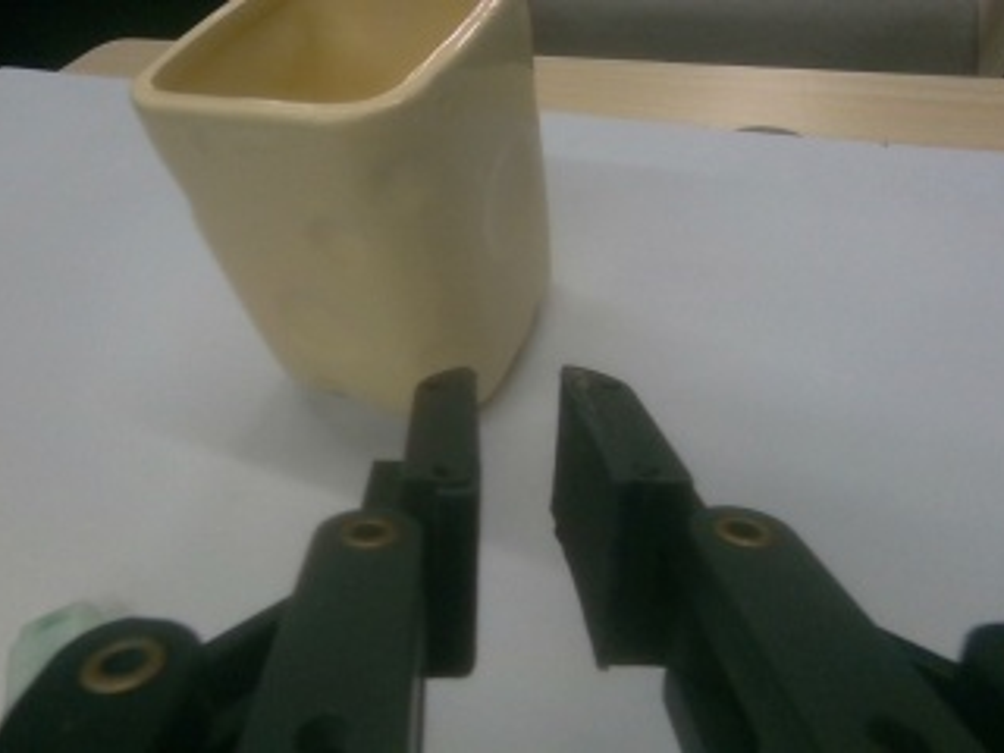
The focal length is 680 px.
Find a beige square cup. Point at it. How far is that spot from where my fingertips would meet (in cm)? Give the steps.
Where the fingertips would meet: pixel (507, 429), depth: about 11.2 cm
Beige square cup: pixel (337, 111), depth: about 14.4 cm
Forward = object depth - fingertip depth = 14.4 - 11.2 = 3.2 cm
Right of the fingertips: about -3.3 cm
Down from the fingertips: about -6.5 cm
Straight-line distance = sqrt(forward^2 + right^2 + down^2) = sqrt(3.2^2 + (-3.3)^2 + (-6.5)^2) = 8.0 cm
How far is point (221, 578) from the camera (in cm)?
20.3
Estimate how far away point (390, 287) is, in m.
0.180
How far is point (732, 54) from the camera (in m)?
1.649
